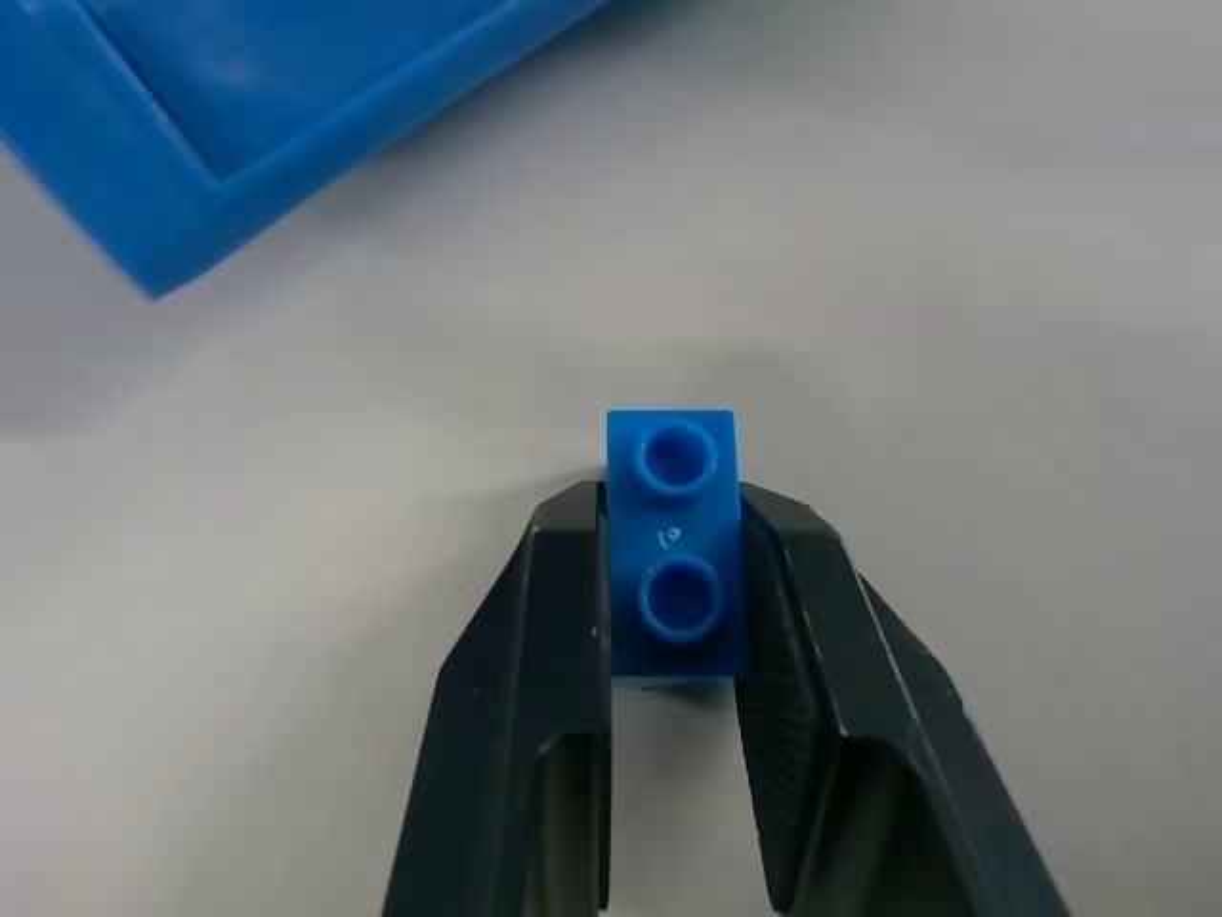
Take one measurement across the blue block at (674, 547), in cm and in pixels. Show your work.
Real span ~ 3.1 cm
Edge pixels: (668, 411), (680, 680)
Apparent span = sqrt((680 - 668)**2 + (680 - 411)**2) = 269 px
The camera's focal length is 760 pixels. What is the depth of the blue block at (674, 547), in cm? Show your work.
Depth = focal length * real span / apparent span = 760 * 3.1 / 269 = 8.8 cm
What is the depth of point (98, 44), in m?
0.087
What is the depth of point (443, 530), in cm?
11.1
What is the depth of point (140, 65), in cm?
9.0
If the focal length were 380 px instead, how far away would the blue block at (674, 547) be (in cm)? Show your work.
Depth = focal length * real span / apparent span = 380 * 3.1 / 269 = 4.4 cm
